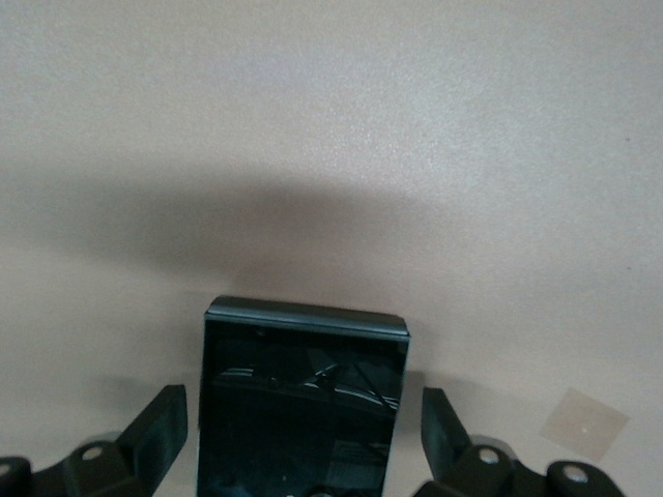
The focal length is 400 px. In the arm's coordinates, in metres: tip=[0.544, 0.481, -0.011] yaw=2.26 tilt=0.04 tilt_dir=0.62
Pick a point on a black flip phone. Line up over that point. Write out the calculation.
Black flip phone: at (300, 414)
Spot straight below the gripper: (307, 395)
Error right in the image ≈ -0.001 m
Error up in the image ≈ 0.007 m (measured parallel to the ground, though from here the point appears below the landing spot)
Image right, in the arm's axes = (cos(yaw), sin(yaw)) = (cos(2.26), sin(2.26)) = (-0.636, 0.772)
Image up, in the arm's axes = (-sin(yaw), cos(yaw)) = (-0.772, -0.636)
Move = error right · image right + error up · image up = -0.001 · (-0.636, 0.772) + 0.007 · (-0.772, -0.636) = (-0.005, -0.005) m
Goal = tip + move = (0.544, 0.481) + (-0.005, -0.005) = (0.539, 0.476) m
Length of the move = √((-0.005)² + (-0.005)²) = 0.007 m
Lined up to begin with (within 0.02 m)? 0.007 < 0.02, so yes
